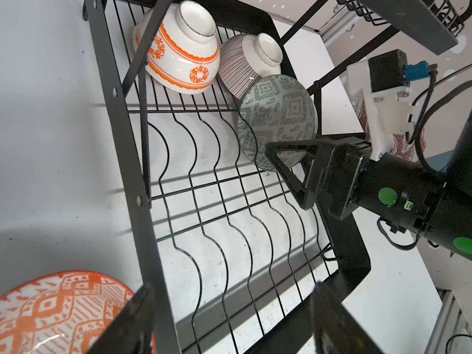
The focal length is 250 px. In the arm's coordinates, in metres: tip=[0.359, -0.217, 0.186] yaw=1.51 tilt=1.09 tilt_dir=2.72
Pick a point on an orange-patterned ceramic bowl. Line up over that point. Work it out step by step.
Orange-patterned ceramic bowl: pixel (182, 53)
Going straight down, the gripper lands at: (118, 299)
Offset right in the picture ≈ 0.004 m
Offset up in the picture ≈ 0.223 m
Picture right, in the arm's axes = (cos(yaw), sin(yaw)) = (cos(1.51), sin(1.51)) = (0.061, 0.998)
Picture up, in the arm's axes = (-sin(yaw), cos(yaw)) = (-0.998, 0.061)
Move = offset right · picture right + offset up · picture up = 0.004 · (0.061, 0.998) + 0.223 · (-0.998, 0.061) = (-0.222, 0.018) m
Target = tip + move = (0.359, -0.217) + (-0.222, 0.018) = (0.137, -0.199) m
Length of the move = √((-0.222)² + 0.018²) = 0.223 m
Already lined up (within 0.02 m)? 0.223 ≥ 0.02, so no
